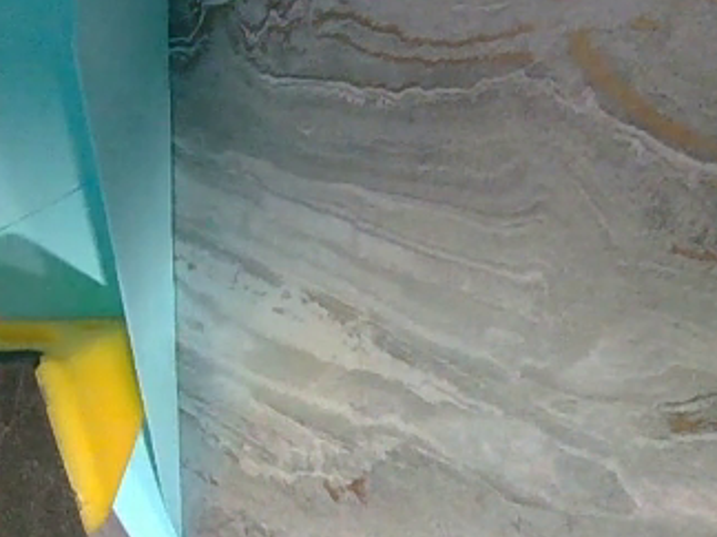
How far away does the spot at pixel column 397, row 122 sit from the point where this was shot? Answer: 5.2 inches
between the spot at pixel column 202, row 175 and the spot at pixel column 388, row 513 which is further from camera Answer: The spot at pixel column 202, row 175
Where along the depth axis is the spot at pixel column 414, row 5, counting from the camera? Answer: 4.9 inches
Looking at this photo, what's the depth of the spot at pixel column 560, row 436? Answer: 4.7 inches
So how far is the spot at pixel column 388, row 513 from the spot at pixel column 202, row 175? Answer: 2.9 inches
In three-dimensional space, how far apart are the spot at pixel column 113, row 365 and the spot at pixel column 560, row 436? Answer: 3.4 inches
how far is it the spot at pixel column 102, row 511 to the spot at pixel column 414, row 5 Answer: 4.1 inches
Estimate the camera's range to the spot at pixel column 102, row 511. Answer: 6.4 inches
